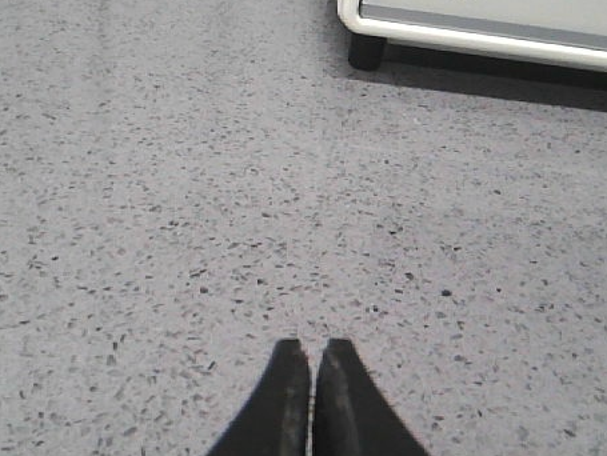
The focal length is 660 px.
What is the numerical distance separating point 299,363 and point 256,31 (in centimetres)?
29.5

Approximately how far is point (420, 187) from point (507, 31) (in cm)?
10.4

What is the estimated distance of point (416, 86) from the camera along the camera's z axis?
0.332 metres

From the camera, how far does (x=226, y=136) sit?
26.9 centimetres

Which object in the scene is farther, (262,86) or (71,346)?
(262,86)

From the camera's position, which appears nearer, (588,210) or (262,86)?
(588,210)

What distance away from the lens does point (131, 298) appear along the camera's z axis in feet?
0.626

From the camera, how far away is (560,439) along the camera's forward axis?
171mm

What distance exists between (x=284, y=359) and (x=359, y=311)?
0.320 feet

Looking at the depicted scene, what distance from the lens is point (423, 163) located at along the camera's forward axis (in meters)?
0.271

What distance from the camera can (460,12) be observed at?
0.303 meters

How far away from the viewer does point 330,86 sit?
32.0 cm

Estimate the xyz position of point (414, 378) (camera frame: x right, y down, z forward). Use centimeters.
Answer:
(3.0, 4.1, 18.1)

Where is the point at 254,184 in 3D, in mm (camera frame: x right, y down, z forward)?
(-18, -16, 244)

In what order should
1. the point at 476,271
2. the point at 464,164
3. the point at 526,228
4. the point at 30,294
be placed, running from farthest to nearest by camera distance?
1. the point at 464,164
2. the point at 526,228
3. the point at 476,271
4. the point at 30,294

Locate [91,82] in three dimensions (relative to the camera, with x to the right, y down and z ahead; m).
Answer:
(-0.094, -0.065, 0.292)

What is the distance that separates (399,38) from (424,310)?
0.515ft

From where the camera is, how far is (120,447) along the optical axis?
0.154 metres

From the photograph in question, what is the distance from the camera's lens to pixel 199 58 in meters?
0.328

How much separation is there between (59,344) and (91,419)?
2.6 cm

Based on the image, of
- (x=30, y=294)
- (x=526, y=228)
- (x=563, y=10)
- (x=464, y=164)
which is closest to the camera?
(x=30, y=294)

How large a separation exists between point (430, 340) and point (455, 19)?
0.176m

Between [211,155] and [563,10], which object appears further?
[563,10]
